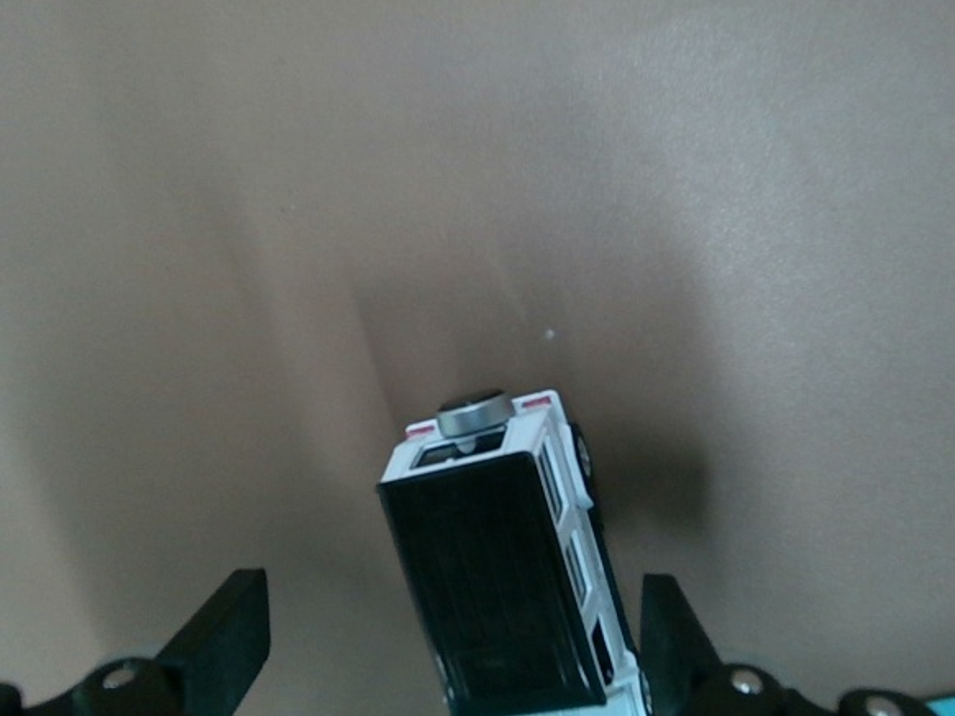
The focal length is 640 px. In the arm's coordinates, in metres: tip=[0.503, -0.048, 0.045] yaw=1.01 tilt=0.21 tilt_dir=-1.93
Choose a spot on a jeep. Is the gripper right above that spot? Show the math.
Jeep: at (506, 596)
Where the gripper would land: (461, 590)
Error right in the image ≈ 0.015 m
Error up in the image ≈ 0.007 m
Image right, in the arm's axes = (cos(yaw), sin(yaw)) = (cos(1.01), sin(1.01)) = (0.532, 0.847)
Image up, in the arm's axes = (-sin(yaw), cos(yaw)) = (-0.847, 0.532)
Move = error right × image right + error up × image up = 0.015 × (0.532, 0.847) + 0.007 × (-0.847, 0.532) = (0.002, 0.016) m
Target = tip + move = (0.503, -0.048) + (0.002, 0.016) = (0.505, -0.032) m
Length of the move = √(0.002² + 0.016²) = 0.016 m
Lined up (within 0.02 m)? 0.016 < 0.02, so yes
